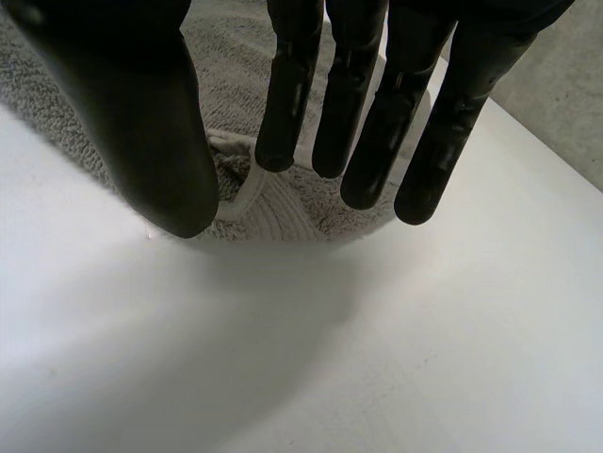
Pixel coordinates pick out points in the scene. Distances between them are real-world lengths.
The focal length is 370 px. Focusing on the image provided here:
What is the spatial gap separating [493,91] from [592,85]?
13.2cm

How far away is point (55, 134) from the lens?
0.170m

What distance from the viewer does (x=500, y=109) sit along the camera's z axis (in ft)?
1.943

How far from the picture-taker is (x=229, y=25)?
12.17 inches

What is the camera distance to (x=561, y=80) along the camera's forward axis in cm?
54.3

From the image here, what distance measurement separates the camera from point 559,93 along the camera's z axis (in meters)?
0.547

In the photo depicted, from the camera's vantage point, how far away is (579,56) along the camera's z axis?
0.522 m

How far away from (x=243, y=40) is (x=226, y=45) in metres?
0.020

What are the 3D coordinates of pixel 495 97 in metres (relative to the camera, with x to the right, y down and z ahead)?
(0.327, -0.208, 0.611)

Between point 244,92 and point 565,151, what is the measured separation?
53.2 centimetres

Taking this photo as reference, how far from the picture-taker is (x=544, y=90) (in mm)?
560

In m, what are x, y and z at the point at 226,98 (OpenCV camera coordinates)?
(-0.048, -0.084, 0.250)

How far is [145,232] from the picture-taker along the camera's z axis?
16.2cm

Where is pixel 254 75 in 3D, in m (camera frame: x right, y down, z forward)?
(-0.032, -0.110, 0.278)

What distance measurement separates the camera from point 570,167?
1.790ft
